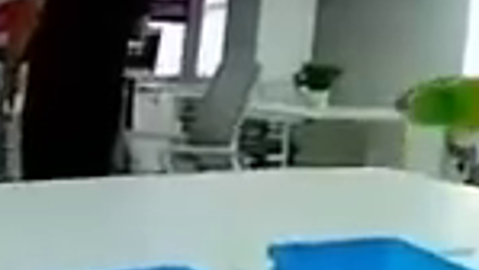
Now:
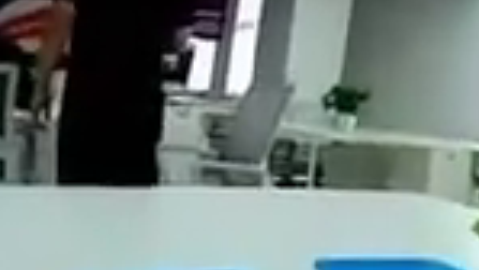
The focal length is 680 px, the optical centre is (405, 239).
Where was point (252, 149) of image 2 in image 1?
[221, 131]
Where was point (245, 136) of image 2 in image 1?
[214, 119]
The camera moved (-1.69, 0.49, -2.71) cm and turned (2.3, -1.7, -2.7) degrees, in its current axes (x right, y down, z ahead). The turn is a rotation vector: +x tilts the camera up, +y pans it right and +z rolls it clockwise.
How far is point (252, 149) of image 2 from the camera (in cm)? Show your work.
In image 1: (221, 131)
Lens distortion: too large to triangulate
Depth by eye ~ 263.4 cm
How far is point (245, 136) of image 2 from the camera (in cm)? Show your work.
In image 1: (214, 119)
Lens distortion: too large to triangulate
Depth by eye ~ 269.4 cm
